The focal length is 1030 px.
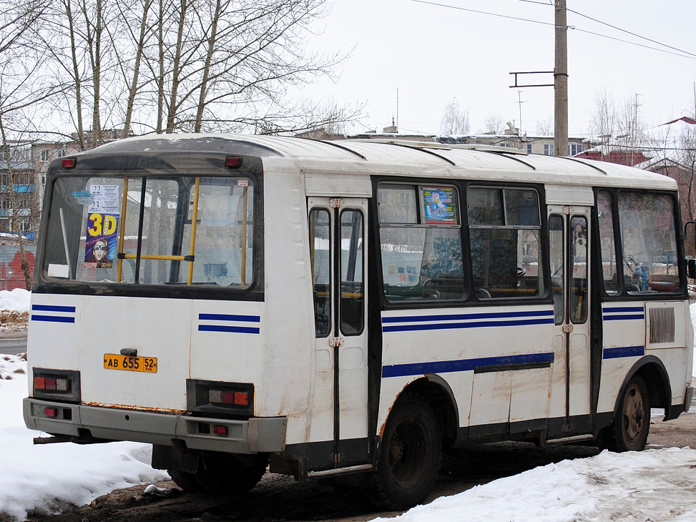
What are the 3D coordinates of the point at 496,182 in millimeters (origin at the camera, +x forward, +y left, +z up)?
(9306, -1343, 711)

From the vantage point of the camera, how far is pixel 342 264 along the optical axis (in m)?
7.84

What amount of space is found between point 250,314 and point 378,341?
121cm

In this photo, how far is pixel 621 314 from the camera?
10579 millimetres

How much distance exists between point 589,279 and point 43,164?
3020 cm

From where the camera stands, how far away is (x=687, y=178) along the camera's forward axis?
6113 centimetres

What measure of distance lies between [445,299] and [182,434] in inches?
102

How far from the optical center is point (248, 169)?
24.3 feet

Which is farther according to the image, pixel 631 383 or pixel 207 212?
pixel 631 383

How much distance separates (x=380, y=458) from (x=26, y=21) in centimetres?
1518

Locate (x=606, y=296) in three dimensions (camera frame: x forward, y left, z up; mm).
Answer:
(10413, -2629, -360)

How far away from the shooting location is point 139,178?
311 inches

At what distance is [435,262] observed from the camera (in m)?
8.65

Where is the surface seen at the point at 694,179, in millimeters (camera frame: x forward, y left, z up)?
(60163, -20445, 4828)

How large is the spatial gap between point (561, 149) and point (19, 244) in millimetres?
23495

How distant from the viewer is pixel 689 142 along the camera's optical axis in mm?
61260

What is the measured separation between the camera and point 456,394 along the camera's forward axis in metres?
8.66

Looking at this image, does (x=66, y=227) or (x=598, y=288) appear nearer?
(x=66, y=227)

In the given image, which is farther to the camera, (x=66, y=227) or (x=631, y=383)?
(x=631, y=383)

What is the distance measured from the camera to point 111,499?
8612 mm

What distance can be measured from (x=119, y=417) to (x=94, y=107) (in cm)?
1832
